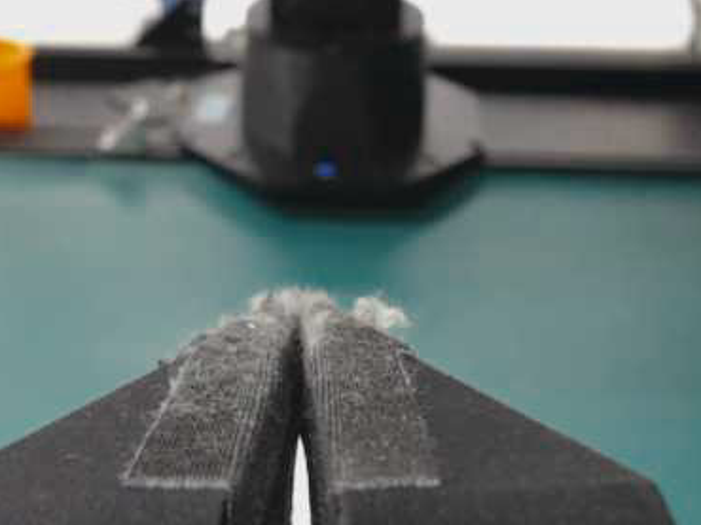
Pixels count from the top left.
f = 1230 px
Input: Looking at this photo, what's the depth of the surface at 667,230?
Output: 78.4 cm
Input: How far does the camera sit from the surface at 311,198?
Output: 77.6 cm
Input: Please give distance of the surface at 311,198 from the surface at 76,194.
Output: 14.9 cm
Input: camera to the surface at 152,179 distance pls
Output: 80.1 cm
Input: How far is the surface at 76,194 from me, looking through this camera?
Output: 77.6 cm
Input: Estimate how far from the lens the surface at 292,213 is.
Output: 77.1 cm
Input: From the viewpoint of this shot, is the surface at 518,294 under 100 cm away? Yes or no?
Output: yes
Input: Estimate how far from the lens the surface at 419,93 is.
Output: 78.8 cm
